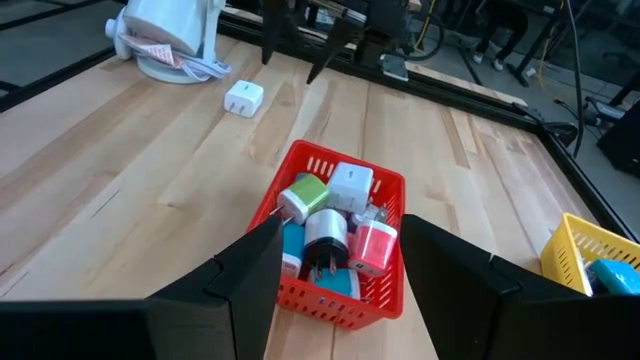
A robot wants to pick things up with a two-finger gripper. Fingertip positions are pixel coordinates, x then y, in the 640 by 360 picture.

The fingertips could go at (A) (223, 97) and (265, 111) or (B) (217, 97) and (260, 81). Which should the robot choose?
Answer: A

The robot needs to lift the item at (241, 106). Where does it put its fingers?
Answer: [[213, 99], [274, 105]]

